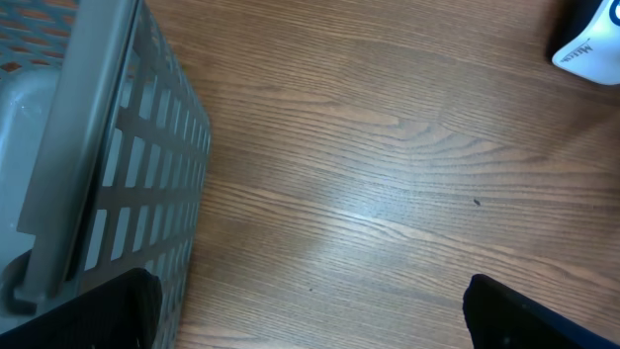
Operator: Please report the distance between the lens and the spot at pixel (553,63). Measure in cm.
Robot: approximately 39.2 centimetres
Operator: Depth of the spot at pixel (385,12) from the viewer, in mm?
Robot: approximately 394 millimetres
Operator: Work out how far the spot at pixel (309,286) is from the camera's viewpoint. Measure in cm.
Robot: approximately 36.5 centimetres
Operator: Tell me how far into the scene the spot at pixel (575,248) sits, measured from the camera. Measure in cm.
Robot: approximately 37.4 centimetres
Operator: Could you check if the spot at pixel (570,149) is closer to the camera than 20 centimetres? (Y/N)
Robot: N
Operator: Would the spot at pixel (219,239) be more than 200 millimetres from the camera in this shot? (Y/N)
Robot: Y
